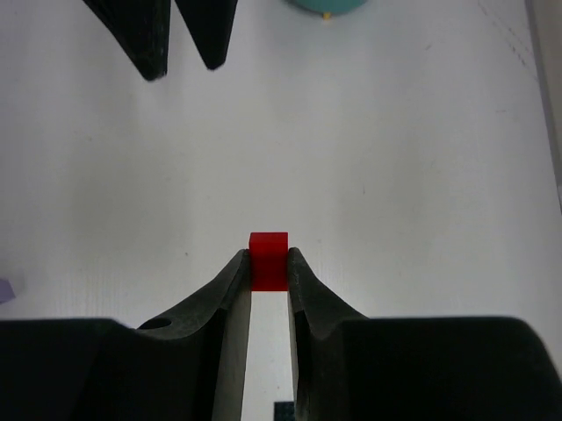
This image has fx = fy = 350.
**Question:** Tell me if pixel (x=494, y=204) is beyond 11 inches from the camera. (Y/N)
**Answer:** Y

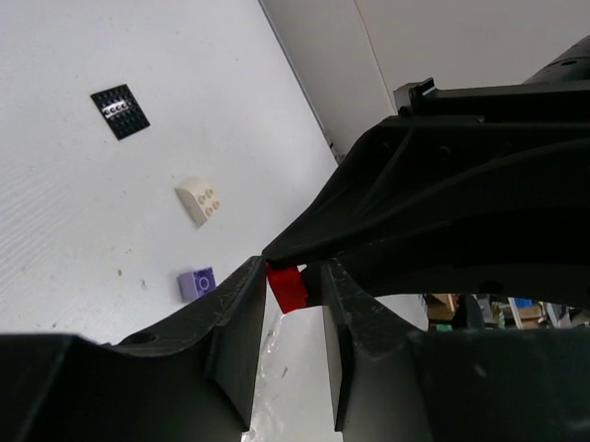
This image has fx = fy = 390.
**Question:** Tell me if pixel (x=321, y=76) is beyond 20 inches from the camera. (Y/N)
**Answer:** Y

